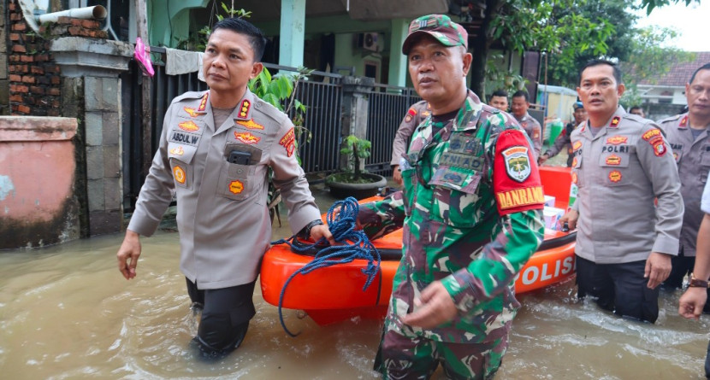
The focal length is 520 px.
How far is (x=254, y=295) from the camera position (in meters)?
3.79

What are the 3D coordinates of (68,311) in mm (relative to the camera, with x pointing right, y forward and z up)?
(-1856, 3344, -788)

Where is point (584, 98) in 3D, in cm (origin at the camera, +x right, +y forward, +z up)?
(154, 347, 62)

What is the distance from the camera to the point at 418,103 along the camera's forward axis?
5551 mm

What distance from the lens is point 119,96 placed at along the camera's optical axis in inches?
188

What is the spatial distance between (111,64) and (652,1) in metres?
6.70

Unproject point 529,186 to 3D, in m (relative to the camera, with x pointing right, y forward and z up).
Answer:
(0.57, 1.68, 0.01)

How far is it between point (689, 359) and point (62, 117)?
5.11m

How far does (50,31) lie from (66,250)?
2.04 meters

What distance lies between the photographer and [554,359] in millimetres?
3139

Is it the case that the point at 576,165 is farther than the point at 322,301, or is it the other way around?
the point at 576,165

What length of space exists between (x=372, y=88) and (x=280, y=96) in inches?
142

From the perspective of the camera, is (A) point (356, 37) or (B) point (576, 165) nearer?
(B) point (576, 165)

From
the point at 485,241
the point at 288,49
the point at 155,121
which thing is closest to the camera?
the point at 485,241

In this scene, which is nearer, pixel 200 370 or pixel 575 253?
pixel 200 370

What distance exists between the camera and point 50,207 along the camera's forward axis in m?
4.49

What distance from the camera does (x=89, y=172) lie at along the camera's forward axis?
4.67 meters

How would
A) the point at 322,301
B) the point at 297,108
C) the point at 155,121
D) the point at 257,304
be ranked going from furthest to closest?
the point at 297,108, the point at 155,121, the point at 257,304, the point at 322,301

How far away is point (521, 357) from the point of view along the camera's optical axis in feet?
10.3

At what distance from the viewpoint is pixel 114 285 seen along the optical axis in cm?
383

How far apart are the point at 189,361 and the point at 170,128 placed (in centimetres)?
125

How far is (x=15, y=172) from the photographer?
13.9 ft

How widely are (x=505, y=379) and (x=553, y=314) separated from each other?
1.17 metres
